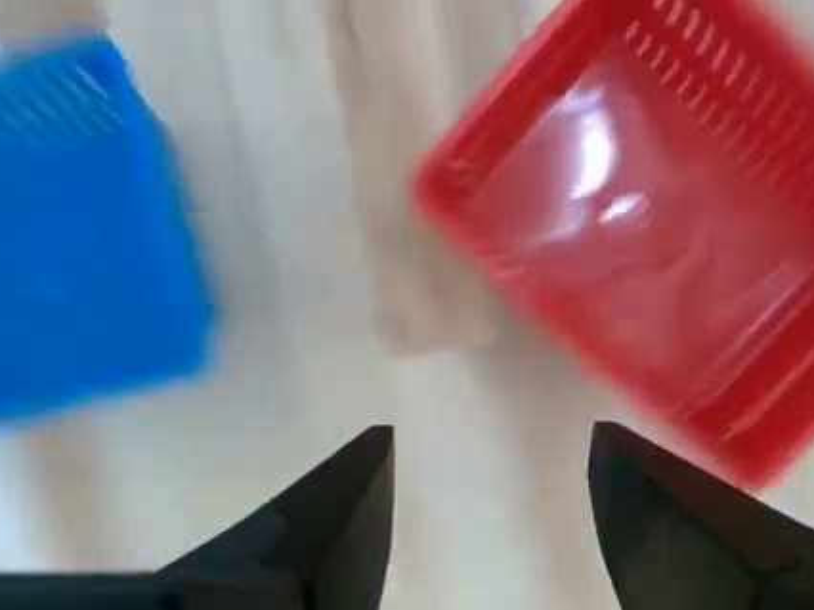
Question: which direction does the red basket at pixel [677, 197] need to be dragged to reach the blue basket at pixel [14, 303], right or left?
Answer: Left

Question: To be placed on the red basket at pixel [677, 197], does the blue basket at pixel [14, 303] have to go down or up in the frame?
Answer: Up

